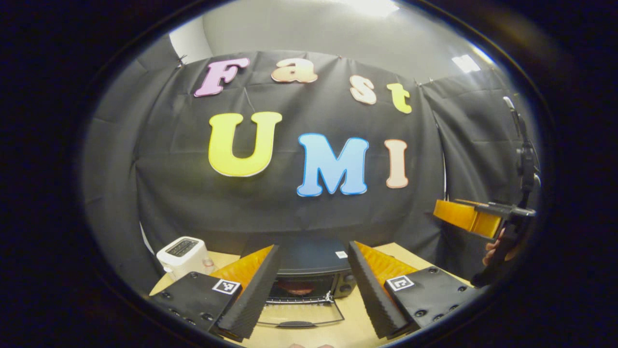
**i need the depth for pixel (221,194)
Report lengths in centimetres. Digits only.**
61.5

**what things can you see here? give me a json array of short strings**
["colorful letters", "black cloth backdrop", "gripper fingers", "white box-shaped device with a display", "table", "dark box-like object with an open front", "ceiling lights"]

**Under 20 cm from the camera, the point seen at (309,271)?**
no

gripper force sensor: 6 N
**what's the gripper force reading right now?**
the gripper force sensor reads 6 N.

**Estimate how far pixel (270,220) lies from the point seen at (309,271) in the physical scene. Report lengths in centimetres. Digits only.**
37.9

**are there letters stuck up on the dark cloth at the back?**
yes, there are

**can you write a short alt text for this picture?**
fisheye view past a two-fingered gripper toward a black backdrop with colorful letters.

